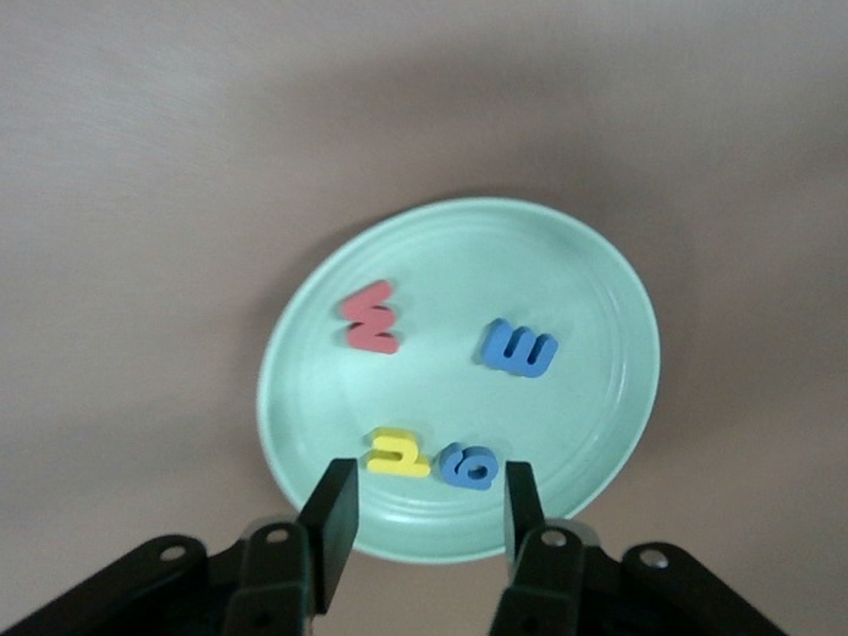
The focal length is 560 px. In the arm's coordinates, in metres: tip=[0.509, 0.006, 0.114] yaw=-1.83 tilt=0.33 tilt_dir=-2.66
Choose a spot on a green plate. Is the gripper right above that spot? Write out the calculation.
Green plate: pixel (466, 261)
Spot straight below the gripper: (390, 351)
Gap right in the picture ≈ 0.040 m
Gap up in the picture ≈ 0.041 m
Picture right, in the arm's axes = (cos(yaw), sin(yaw)) = (cos(-1.83), sin(-1.83)) = (-0.256, -0.967)
Picture up, in the arm's axes = (-sin(yaw), cos(yaw)) = (0.967, -0.256)
Move = gap right · picture right + gap up · picture up = 0.040 · (-0.256, -0.967) + 0.041 · (0.967, -0.256) = (0.029, -0.049) m
Target = tip + move = (0.509, 0.006) + (0.029, -0.049) = (0.538, -0.043) m
Distance to move = √(0.029² + (-0.049)²) = 0.057 m
Lined up (within 0.02 m)? 0.057 ≥ 0.02, so no
